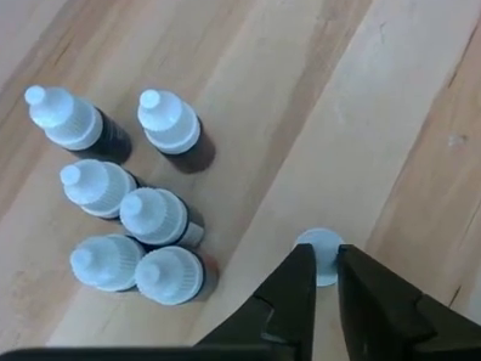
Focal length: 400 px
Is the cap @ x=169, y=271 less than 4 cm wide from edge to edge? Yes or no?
Yes.
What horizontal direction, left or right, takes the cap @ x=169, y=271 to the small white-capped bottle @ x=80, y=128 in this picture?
Left.
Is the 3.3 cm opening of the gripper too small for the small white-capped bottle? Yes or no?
No.
